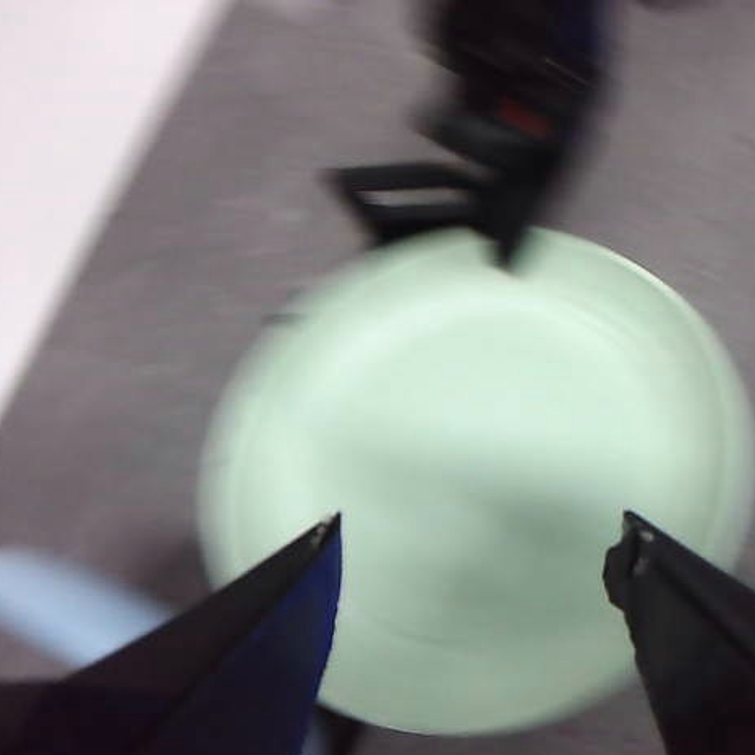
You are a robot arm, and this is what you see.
I need the distance between the fingertips and the green plate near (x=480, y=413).
[A] 19.5 centimeters [B] 38.8 centimeters

A

